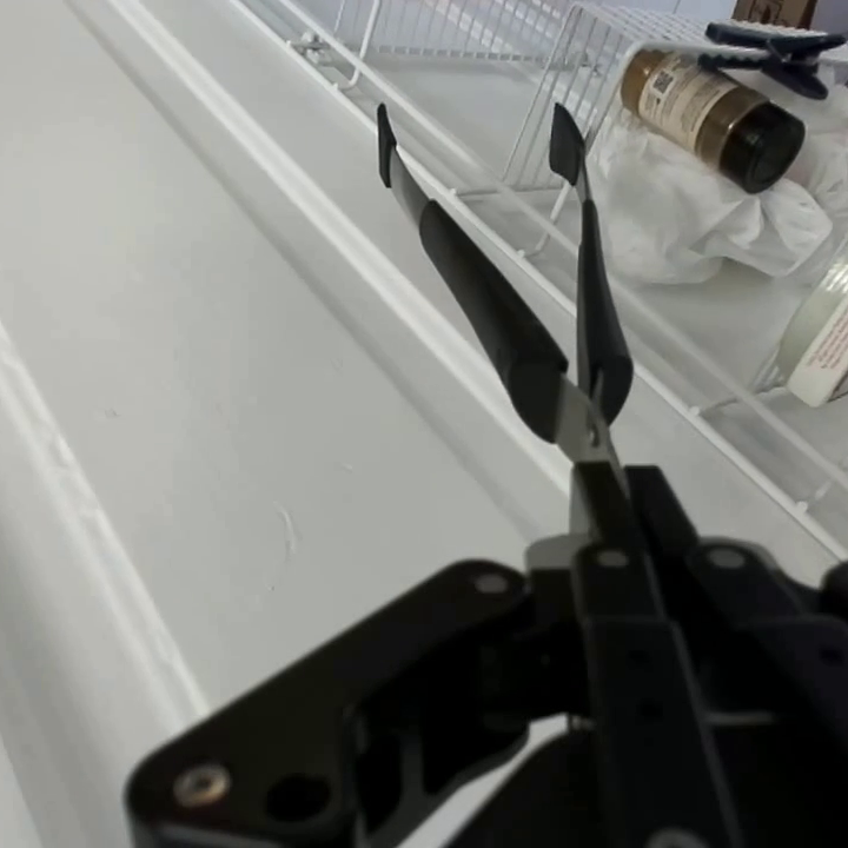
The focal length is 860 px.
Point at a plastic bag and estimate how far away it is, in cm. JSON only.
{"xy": [693, 224], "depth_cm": 47.2}
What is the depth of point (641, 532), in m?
0.14
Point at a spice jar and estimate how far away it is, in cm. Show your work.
Location: (709, 112)
Opposite edges: (629, 62), (788, 166)
Size in pixels = sqrt((788 - 629)^2 + (166 - 62)^2) = 190 px
Actual size: about 10.8 cm
Distance = focal length * actual size / size in pixels = 860 * 10.8 / 190 = 48.9 cm
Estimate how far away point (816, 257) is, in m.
0.49
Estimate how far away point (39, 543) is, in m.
0.27
